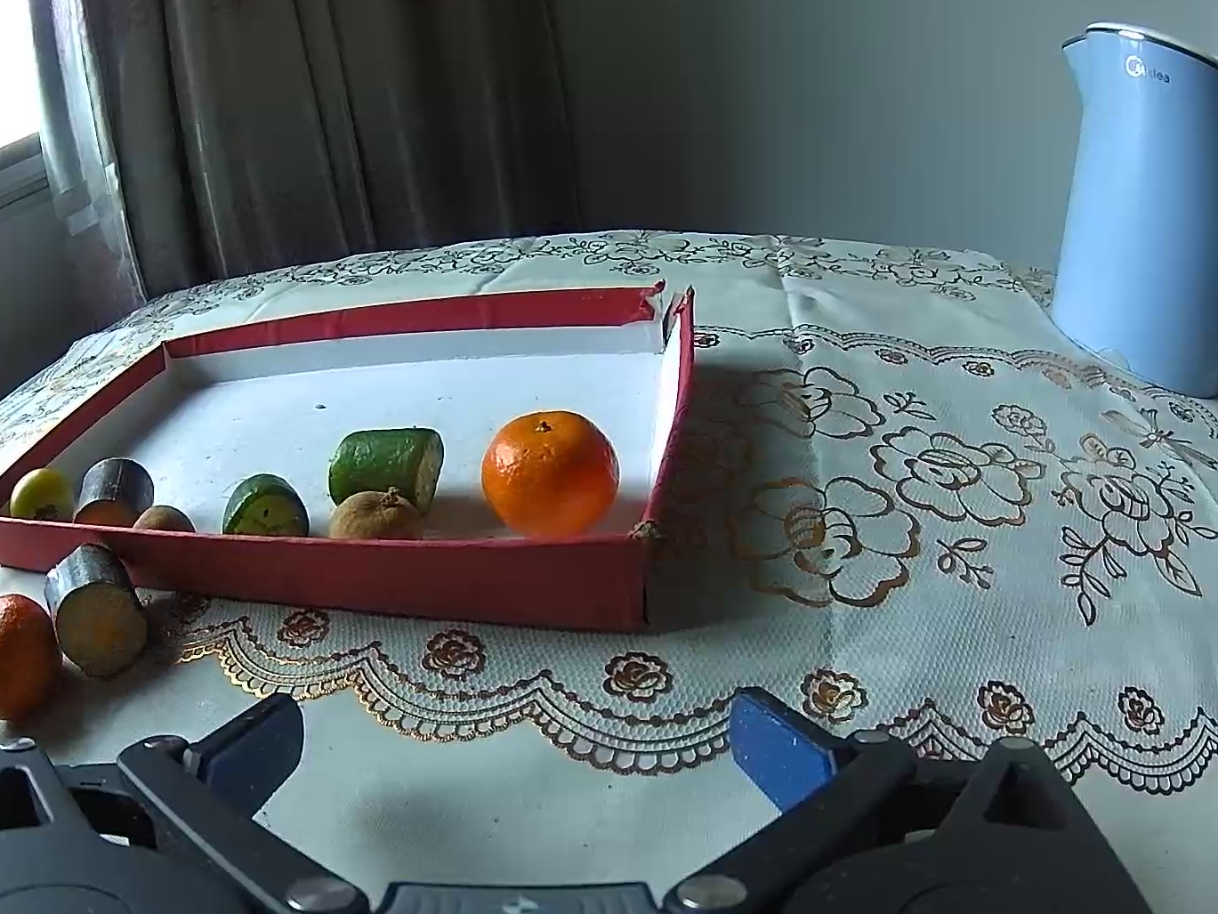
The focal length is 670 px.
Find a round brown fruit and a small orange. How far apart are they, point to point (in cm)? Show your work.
Round brown fruit: pixel (7, 655), depth ≈ 16.9 cm
Small orange: pixel (551, 471), depth ≈ 20.1 cm
Gap across the image ≈ 18.6 cm
Depth gap = 20.1 − 16.9 = 3.2 cm
Straight-line distance = √(gap across the image² + depth gap²) = √(18.6² + 3.2²) = 18.9 cm
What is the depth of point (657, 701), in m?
0.164
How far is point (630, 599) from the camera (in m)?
0.177
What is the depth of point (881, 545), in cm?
19.6
